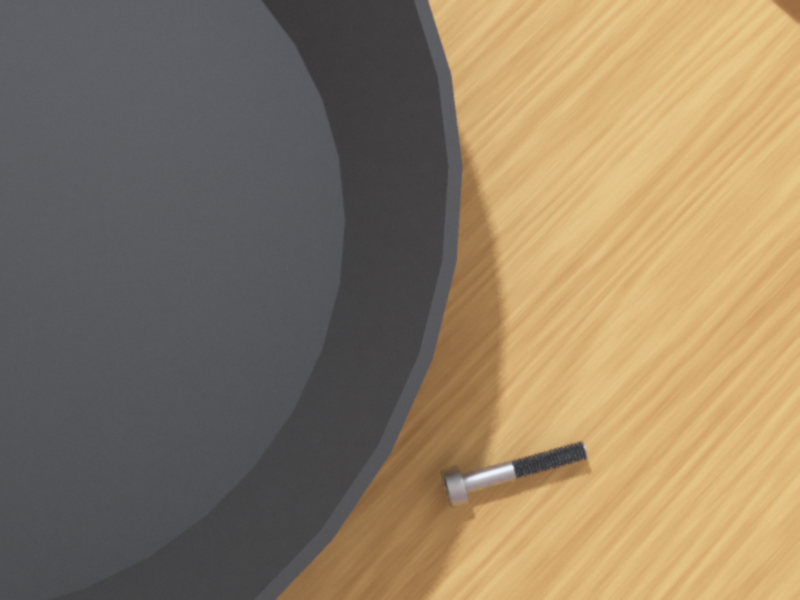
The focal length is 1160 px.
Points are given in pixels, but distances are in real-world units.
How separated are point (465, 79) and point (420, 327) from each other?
3.35 inches

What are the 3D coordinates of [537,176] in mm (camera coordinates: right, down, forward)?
(35, -31, 291)

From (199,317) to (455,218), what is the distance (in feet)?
0.244

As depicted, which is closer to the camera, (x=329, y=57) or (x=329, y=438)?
(x=329, y=438)

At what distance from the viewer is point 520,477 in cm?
27.6

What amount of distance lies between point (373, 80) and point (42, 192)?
0.088m

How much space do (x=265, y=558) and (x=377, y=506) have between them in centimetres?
4.5

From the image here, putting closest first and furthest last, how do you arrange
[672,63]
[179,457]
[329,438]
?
1. [329,438]
2. [179,457]
3. [672,63]

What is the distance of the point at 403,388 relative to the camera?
0.236 metres

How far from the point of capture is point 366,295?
0.267 m

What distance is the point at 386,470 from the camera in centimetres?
27.7

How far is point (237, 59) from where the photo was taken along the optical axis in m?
0.293

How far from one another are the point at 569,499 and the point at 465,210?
0.247 ft

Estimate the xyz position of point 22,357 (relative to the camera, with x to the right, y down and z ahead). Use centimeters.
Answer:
(-9.1, 1.4, 27.8)

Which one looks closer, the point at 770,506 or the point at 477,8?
the point at 770,506

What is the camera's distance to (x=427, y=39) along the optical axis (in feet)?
0.822

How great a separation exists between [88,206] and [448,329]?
9.4 centimetres

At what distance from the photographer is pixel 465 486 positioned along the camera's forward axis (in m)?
0.269

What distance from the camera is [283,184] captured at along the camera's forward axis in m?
0.287

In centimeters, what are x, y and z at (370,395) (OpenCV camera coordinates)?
(-0.6, 2.0, 24.6)

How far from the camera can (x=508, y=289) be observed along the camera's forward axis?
0.937 ft

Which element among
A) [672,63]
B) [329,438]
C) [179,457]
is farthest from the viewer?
[672,63]

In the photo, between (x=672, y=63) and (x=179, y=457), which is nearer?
(x=179, y=457)
